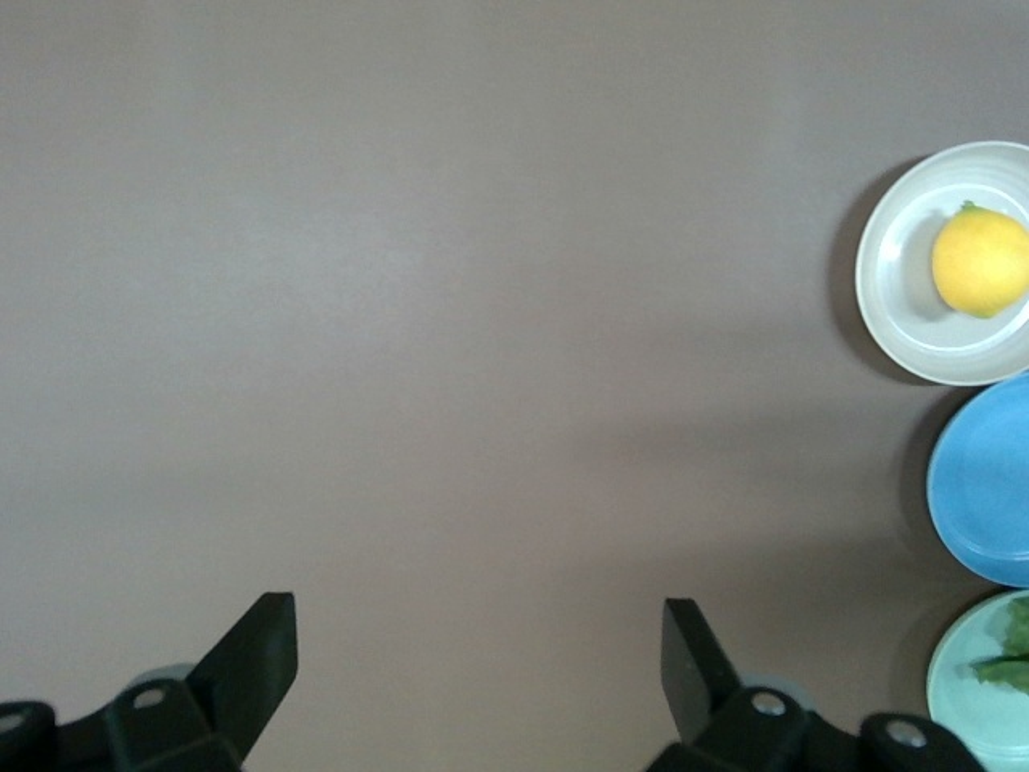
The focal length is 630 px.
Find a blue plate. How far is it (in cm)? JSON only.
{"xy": [988, 483], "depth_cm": 55.7}
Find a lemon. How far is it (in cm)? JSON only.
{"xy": [978, 262], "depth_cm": 47.7}
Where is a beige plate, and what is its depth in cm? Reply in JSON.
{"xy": [896, 304], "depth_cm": 52.9}
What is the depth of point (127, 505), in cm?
58.2
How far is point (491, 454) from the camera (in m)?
0.567
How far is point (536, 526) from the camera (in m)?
0.576
